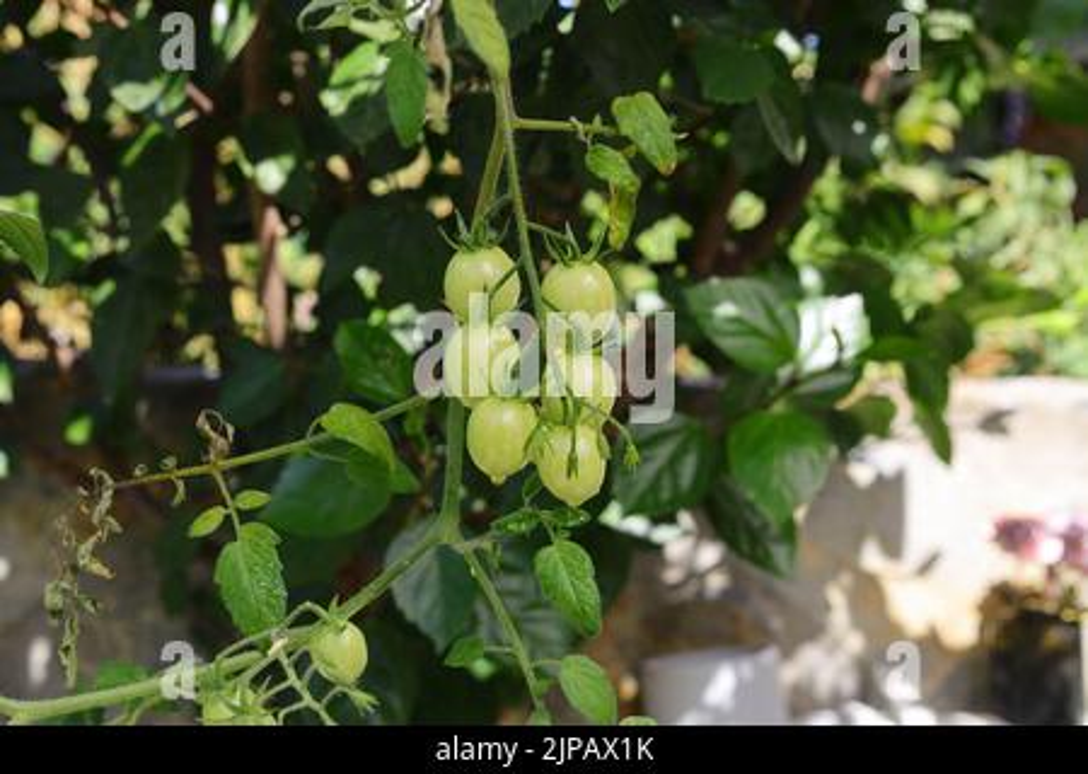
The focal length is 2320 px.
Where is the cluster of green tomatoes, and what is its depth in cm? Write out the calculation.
Location: (562, 383)
Opposite edges: (499, 247), (566, 504)
Size in pixels = √((566 - 499)² + (504 - 247)²) = 266 px
Real size ≈ 9.9 cm
Distance from the camera = focal length × real size / size in pixels = 2320 × 9.9 / 266 = 86.3 cm
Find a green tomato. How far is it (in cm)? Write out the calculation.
Location: (479, 361)
Opposite edges: (453, 395), (506, 327)
Size in pixels = √((506 - 453)² + (395 - 327)²) = 86 px
Real size ≈ 3.2 cm
Distance from the camera = focal length × real size / size in pixels = 2320 × 3.2 / 86 = 86.3 cm
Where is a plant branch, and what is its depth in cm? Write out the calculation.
Location: (264, 453)
Opposite edges: (117, 489), (426, 400)
Size in pixels = √((426 - 117)² + (489 - 400)²) = 322 px
Real size ≈ 13.2 cm
Distance from the camera = focal length × real size / size in pixels = 2320 × 13.2 / 322 = 95.1 cm
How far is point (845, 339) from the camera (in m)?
1.386
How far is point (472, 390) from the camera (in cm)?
86.8
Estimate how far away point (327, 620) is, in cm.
89.4
